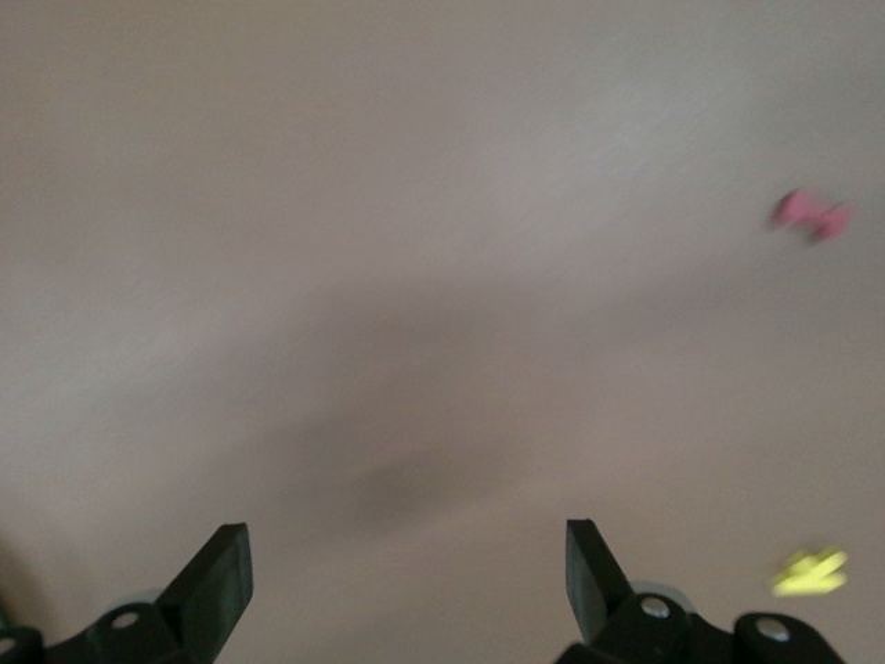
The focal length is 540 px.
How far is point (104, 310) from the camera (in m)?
0.324
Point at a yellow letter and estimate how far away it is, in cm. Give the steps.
Position in the image: (809, 570)
Edges: (772, 577), (840, 569)
Size in the image = sqrt((840 - 772)^2 + (577 - 569)^2) = 68 px
Actual size: about 3.9 cm
Depth = focal length * actual size / size in the image = 540 * 3.9 / 68 = 31.0 cm
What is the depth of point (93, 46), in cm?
29.9
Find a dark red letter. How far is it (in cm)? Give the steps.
Position in the image: (812, 216)
Edges: (781, 202), (845, 226)
Size in the image = sqrt((845 - 781)^2 + (226 - 202)^2) = 68 px
Actual size: about 3.7 cm
Depth = focal length * actual size / size in the image = 540 * 3.7 / 68 = 29.4 cm
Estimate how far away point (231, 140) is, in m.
0.302
